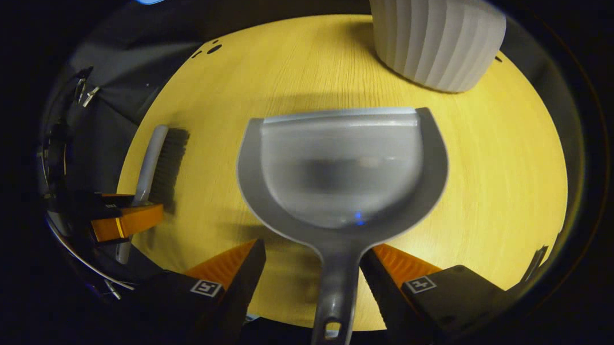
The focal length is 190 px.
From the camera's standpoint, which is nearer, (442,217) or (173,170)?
(442,217)

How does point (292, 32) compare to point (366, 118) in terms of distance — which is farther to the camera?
point (292, 32)

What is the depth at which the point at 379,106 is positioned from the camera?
0.195 m

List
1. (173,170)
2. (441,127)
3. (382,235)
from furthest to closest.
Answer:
(173,170)
(441,127)
(382,235)

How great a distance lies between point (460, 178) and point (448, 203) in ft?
0.116

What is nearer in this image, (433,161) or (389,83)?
(433,161)

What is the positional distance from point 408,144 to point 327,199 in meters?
0.098

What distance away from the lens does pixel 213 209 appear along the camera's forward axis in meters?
0.200

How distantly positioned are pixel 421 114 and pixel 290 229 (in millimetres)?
171

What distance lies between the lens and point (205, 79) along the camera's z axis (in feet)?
1.023

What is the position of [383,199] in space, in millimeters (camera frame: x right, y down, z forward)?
(68, 28, 152)

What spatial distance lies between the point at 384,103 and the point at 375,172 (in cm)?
10.7

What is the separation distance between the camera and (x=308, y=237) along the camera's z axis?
0.130 metres

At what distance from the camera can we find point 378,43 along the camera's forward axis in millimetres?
183

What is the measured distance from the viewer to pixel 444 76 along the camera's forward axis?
0.479ft

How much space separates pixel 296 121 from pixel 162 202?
24.7 centimetres

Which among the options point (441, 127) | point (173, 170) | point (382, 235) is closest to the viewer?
point (382, 235)

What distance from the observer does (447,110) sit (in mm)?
171

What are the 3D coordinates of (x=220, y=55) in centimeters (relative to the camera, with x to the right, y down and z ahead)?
(-22.7, -34.4, 34.3)

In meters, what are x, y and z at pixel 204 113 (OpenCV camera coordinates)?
(-0.177, -0.114, 0.265)

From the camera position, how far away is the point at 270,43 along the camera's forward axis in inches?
12.00

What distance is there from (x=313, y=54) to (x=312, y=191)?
0.270m

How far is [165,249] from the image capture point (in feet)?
0.653
